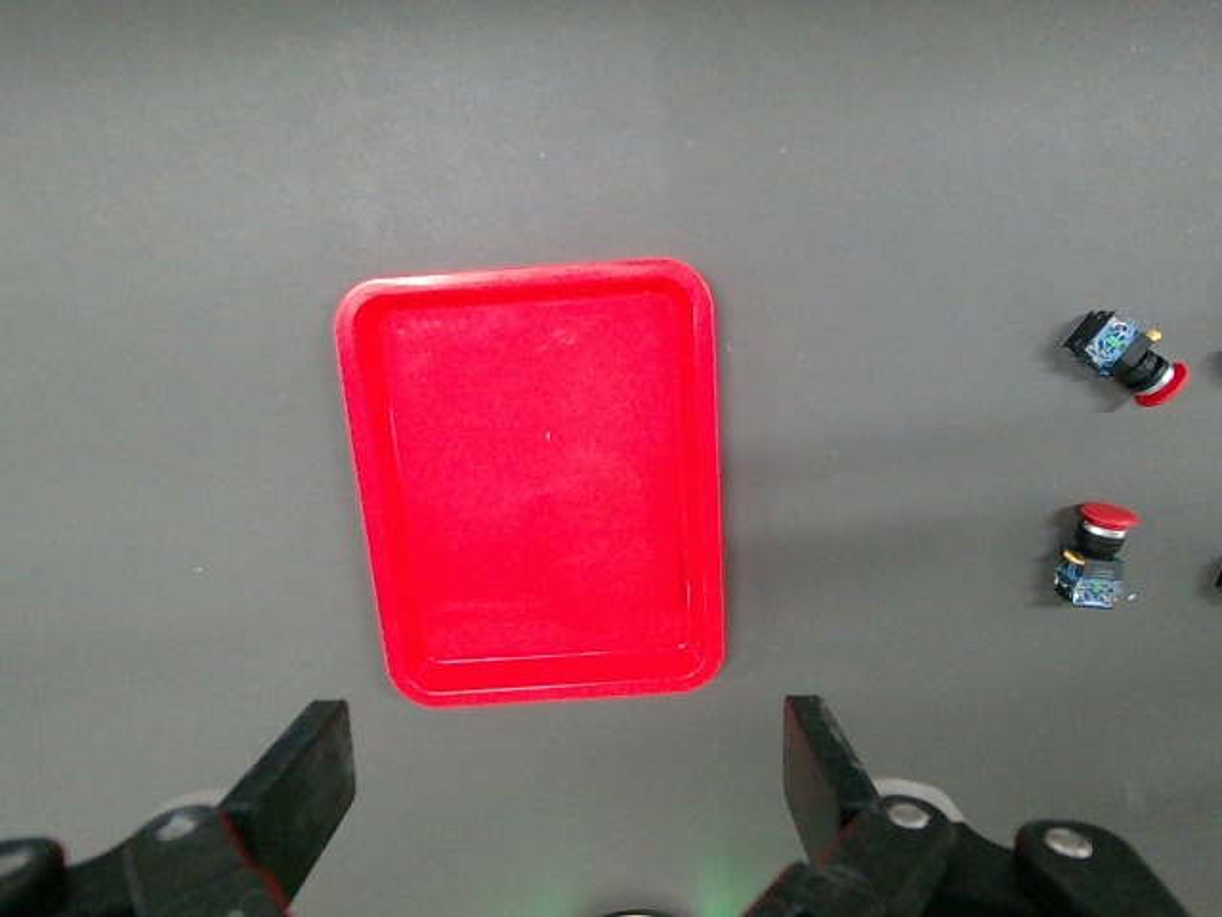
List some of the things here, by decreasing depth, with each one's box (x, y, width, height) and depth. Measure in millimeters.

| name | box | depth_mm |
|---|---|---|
| small black toy figure | [1052, 502, 88, 107] | 568 |
| red plastic tray | [336, 260, 388, 445] | 565 |
| small black toy figure | [1064, 311, 126, 96] | 523 |

